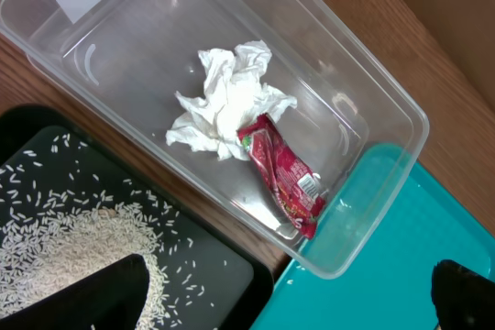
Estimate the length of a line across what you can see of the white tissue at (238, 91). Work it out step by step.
True size: about 12.4 cm
Opposite edges: (219, 157), (253, 41)
Size in pixels = sqrt((253 - 219)^2 + (157 - 41)^2) = 121 px
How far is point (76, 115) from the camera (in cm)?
27.6
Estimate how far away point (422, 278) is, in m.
0.404
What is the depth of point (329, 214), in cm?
35.3
